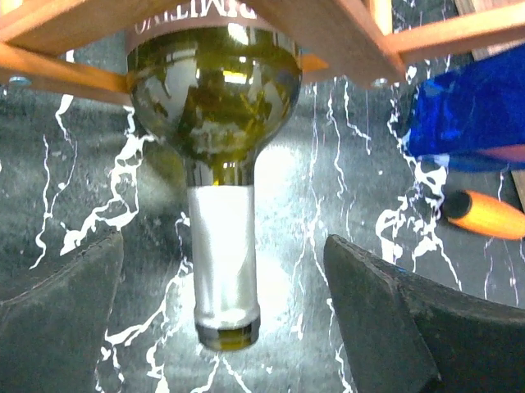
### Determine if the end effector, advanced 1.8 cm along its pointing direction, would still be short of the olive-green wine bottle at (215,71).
yes

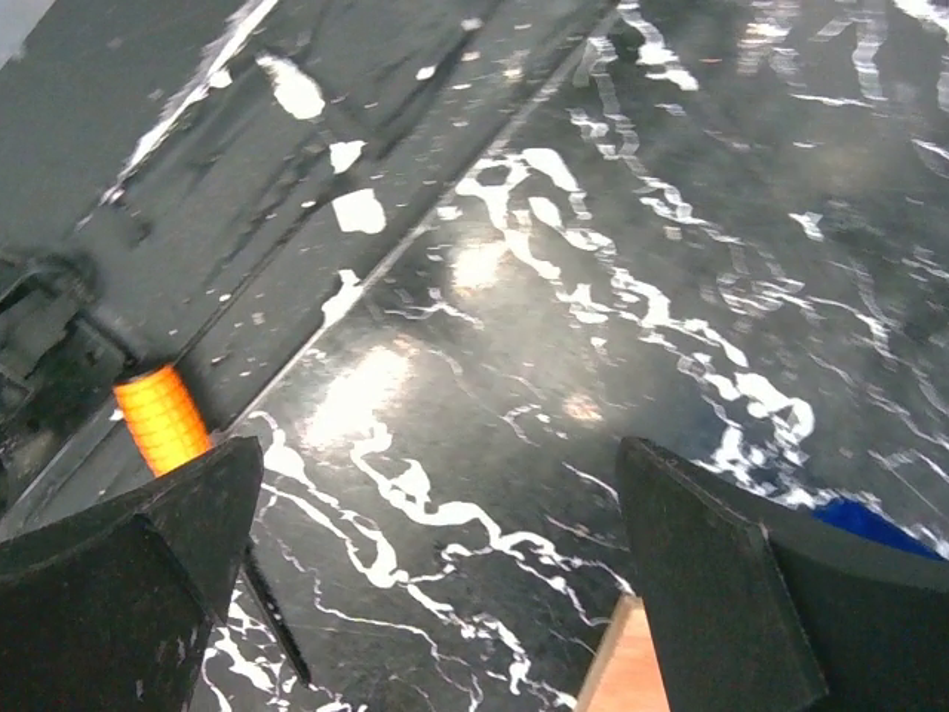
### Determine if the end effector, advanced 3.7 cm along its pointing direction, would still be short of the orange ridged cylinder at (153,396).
yes

